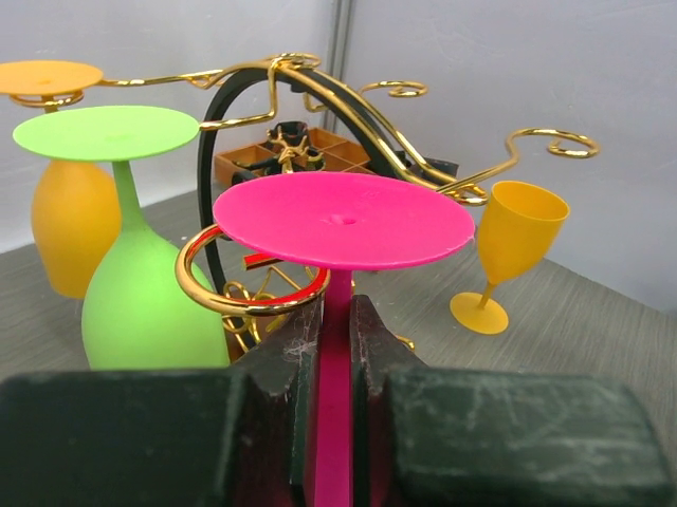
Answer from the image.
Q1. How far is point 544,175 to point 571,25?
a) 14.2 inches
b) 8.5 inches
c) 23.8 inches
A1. b) 8.5 inches

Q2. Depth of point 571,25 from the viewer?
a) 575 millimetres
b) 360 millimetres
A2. a) 575 millimetres

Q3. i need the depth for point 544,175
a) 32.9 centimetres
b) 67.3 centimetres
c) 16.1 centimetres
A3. b) 67.3 centimetres

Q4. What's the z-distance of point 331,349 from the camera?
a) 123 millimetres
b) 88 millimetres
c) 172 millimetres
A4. a) 123 millimetres

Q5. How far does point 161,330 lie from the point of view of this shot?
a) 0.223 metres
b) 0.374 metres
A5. a) 0.223 metres

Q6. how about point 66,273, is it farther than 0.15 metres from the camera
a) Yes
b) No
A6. a) Yes

